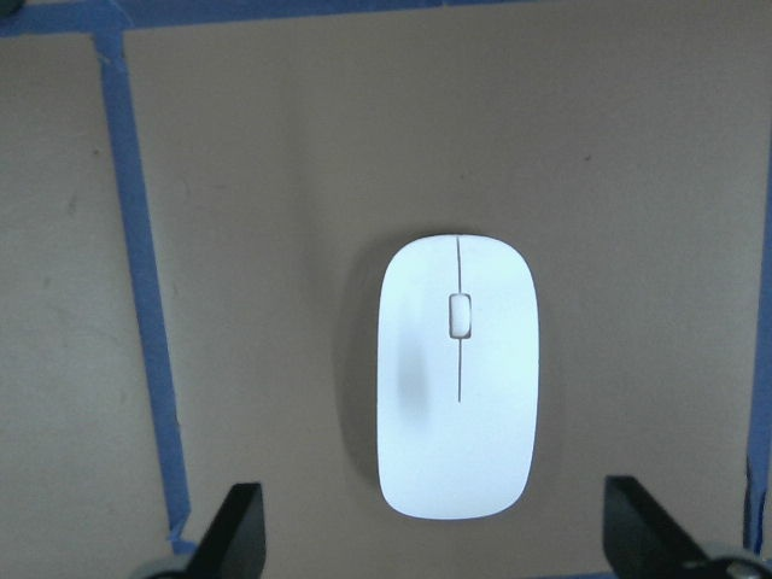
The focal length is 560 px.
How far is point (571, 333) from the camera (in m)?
0.218
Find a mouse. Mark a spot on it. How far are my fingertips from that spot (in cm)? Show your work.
Where the fingertips would meet: at (431, 495), depth ≈ 16.0 cm
Mouse: at (456, 398), depth ≈ 20.5 cm
Ahead = object depth - fingertip depth = 20.5 - 16.0 = 4.5 cm
Right of the fingertips ≈ 1.2 cm
Down from the fingertips ≈ -1.9 cm
Total distance = √(ahead² + right² + down²) = √(4.5² + 1.2² + (-1.9)²) = 5.0 cm
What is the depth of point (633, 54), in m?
0.197
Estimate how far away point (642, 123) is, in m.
0.202
